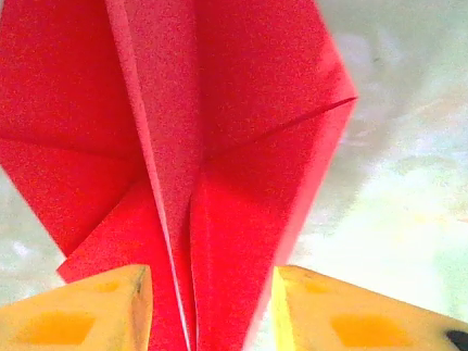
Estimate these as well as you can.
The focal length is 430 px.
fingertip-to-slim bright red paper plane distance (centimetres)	5.9
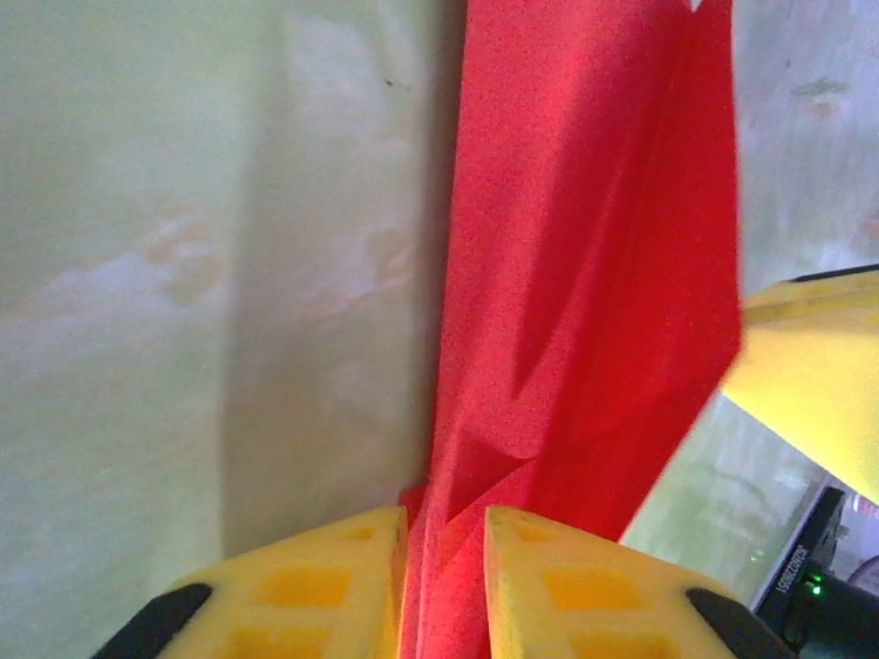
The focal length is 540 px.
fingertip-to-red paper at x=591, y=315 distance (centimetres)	5.3
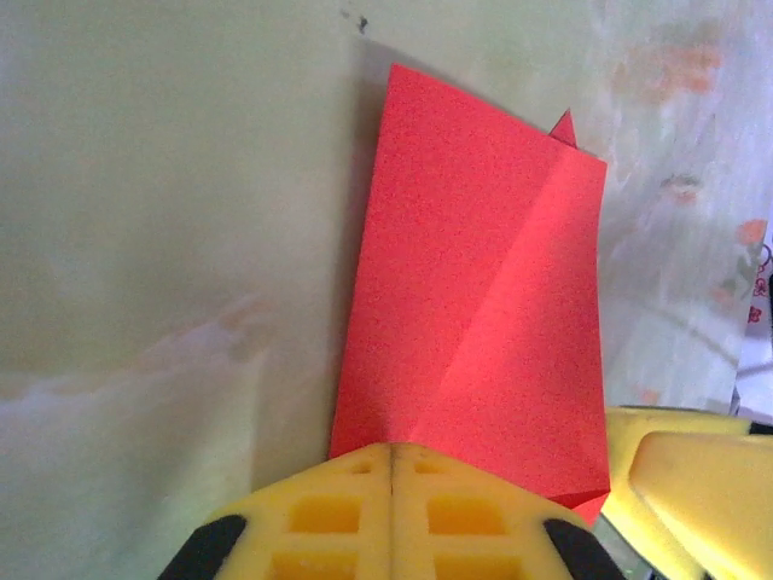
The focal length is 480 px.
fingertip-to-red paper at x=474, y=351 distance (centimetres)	2.7
